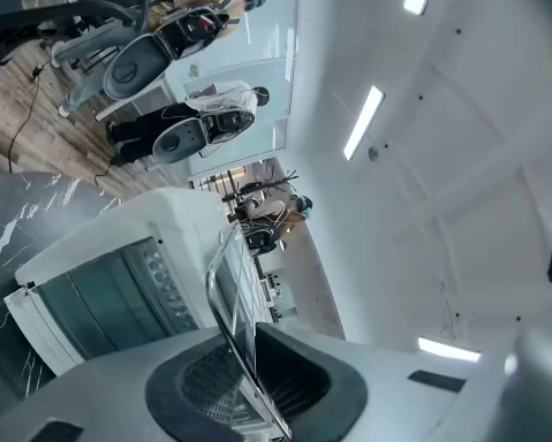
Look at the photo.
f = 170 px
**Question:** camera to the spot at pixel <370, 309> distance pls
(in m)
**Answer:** ~3.13 metres.

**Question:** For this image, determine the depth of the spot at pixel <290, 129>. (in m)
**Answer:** ~3.56 metres.

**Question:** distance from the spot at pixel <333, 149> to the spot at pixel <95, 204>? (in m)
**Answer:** ~4.07 metres.

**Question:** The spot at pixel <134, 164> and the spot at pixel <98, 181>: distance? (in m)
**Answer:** ~0.69 metres.

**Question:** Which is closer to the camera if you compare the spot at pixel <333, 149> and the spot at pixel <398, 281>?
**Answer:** The spot at pixel <398, 281>.

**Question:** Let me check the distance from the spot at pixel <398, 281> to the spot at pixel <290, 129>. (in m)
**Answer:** ~3.74 metres.

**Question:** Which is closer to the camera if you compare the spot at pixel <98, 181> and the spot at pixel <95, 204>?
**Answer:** The spot at pixel <95, 204>.

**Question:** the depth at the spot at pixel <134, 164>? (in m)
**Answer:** ~1.61 metres.

